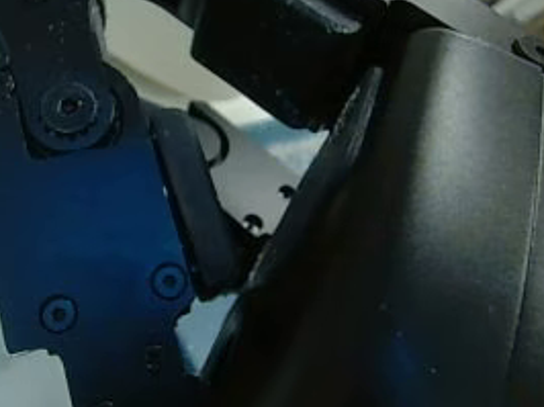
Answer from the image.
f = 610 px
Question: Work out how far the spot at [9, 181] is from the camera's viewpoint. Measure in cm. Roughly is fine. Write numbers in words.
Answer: Seven centimetres.

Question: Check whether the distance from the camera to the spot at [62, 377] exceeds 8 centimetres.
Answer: Yes.

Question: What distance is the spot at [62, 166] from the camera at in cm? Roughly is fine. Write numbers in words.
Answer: Seven centimetres.

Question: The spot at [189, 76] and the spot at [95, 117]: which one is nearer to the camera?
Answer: The spot at [95, 117].

